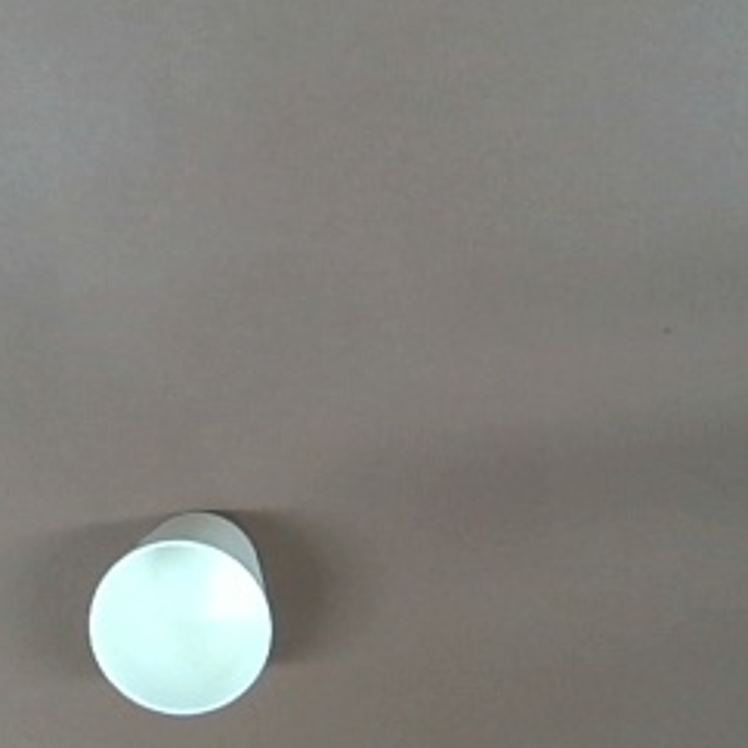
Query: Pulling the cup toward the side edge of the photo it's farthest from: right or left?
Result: right
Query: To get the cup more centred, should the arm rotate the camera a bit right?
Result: no
